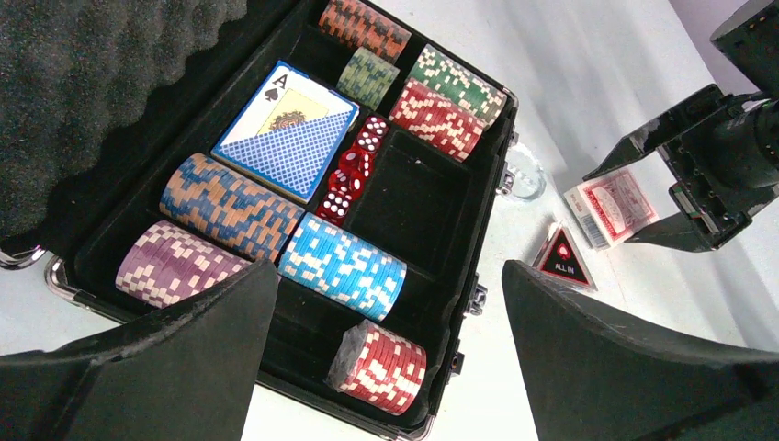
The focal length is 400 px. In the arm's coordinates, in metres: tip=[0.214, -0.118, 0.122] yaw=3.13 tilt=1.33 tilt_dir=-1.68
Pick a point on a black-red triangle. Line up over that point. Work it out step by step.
Black-red triangle: pixel (560, 265)
Where the gripper would land: (322, 316)
Error right in the image ≈ 0.209 m
Error up in the image ≈ 0.060 m
Image right, in the arm's axes = (cos(yaw), sin(yaw)) = (cos(3.13), sin(3.13)) = (-1.000, 0.012)
Image up, in the arm's axes = (-sin(yaw), cos(yaw)) = (-0.012, -1.000)
Move = error right · image right + error up · image up = 0.209 · (-1.000, 0.012) + 0.060 · (-0.012, -1.000) = (-0.210, -0.057) m
Goal = tip + move = (0.214, -0.118) + (-0.210, -0.057) = (0.004, -0.175) m
Distance to move = √((-0.210)² + (-0.057)²) = 0.218 m
Lined up already (within 0.02 m)? 0.218 ≥ 0.02, so no
